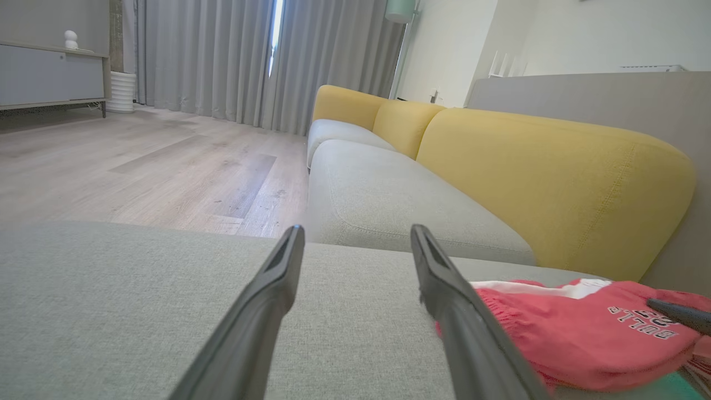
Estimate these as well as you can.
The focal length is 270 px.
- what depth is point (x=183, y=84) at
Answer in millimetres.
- 3069 millimetres
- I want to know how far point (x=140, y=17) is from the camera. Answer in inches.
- 107.2 inches
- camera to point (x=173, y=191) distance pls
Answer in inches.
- 49.2 inches
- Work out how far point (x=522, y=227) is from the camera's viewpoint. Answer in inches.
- 31.4 inches
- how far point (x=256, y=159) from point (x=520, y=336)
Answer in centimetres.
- 207.0 centimetres
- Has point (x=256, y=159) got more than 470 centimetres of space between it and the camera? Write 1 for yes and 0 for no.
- 0
